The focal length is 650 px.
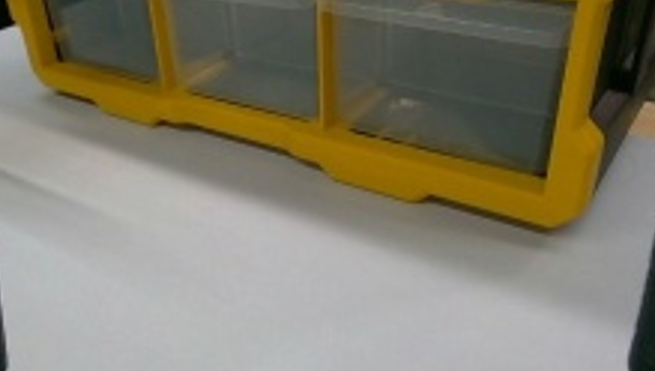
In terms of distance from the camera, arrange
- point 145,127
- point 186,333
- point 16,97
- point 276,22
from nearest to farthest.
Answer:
point 186,333
point 276,22
point 145,127
point 16,97

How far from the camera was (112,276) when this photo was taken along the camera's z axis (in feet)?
0.962

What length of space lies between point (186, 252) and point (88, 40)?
22.0cm

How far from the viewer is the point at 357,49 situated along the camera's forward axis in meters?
0.333

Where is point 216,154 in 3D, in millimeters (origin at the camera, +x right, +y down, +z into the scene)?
(-68, -19, 391)

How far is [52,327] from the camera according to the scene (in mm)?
265

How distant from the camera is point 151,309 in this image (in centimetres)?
27.4

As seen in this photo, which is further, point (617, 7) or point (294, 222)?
point (294, 222)

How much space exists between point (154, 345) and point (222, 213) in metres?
0.096

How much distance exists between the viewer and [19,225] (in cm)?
33.3

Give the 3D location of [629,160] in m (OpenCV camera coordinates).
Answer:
(0.161, -0.013, 0.371)

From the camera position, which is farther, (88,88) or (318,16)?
(88,88)

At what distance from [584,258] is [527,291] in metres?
0.036

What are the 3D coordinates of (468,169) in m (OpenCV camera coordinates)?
(0.066, -0.008, 0.321)

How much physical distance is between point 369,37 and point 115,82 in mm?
200

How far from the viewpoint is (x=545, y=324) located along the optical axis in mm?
262

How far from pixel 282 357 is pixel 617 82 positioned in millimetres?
208

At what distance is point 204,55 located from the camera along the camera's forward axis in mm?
394

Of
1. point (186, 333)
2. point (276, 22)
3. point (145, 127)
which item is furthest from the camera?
point (145, 127)

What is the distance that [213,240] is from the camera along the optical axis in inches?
12.43

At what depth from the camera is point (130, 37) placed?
1.384ft

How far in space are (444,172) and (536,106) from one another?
0.168 feet

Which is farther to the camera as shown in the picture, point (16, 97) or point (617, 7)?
point (16, 97)
